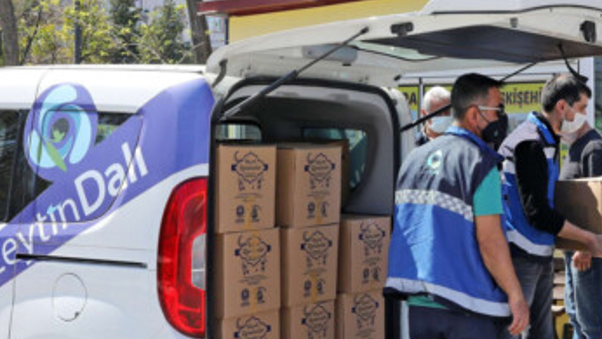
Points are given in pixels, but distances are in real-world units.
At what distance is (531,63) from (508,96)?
354 cm

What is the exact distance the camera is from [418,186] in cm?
454

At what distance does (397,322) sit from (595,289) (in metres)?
1.63

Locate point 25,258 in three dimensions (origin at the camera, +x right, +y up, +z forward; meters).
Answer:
(-1.15, -0.37, 4.76)

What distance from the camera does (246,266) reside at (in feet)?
15.5

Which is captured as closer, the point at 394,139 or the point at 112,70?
the point at 112,70

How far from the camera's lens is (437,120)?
254 inches

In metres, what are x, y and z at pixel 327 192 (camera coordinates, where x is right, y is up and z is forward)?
(0.12, -0.10, 5.17)

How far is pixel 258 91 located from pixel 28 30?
36.4 m

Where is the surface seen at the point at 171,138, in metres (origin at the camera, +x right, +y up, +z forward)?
(-0.50, 0.12, 4.42)

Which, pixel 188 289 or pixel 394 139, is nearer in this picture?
pixel 188 289

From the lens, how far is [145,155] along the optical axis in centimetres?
446

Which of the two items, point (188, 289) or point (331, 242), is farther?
point (331, 242)

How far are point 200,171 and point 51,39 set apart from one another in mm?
39170

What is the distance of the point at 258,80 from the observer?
15.8ft

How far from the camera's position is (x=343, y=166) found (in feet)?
18.3

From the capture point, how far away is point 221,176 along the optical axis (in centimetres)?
459

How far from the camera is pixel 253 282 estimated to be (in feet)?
15.6

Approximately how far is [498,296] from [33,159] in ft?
6.70

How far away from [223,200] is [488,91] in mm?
1174

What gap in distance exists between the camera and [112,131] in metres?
4.61
